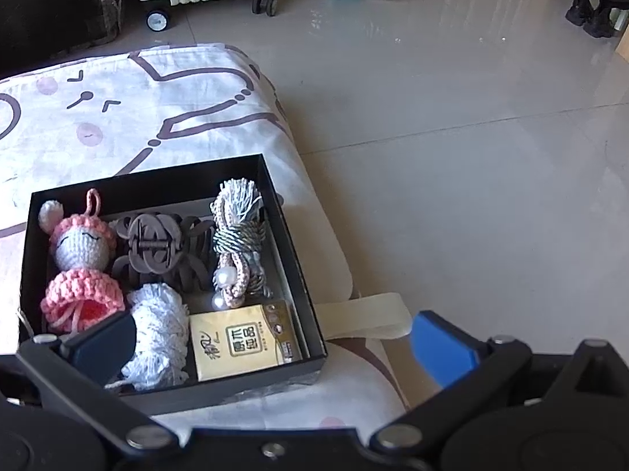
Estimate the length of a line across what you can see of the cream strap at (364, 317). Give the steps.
True size ≈ 3.5 cm
Endpoints: (361, 298), (368, 339)
Size in pixels = √((368 - 361)² + (339 - 298)²) = 42 px
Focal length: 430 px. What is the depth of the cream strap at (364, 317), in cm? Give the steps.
Distance from the camera = focal length × true size / size in pixels = 430 × 3.5 / 42 = 35.8 cm
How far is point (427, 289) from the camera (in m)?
0.55
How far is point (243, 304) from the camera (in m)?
0.31
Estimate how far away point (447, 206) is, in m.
0.64
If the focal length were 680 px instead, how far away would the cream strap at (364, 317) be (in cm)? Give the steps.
Distance from the camera = focal length × true size / size in pixels = 680 × 3.5 / 42 = 56.7 cm
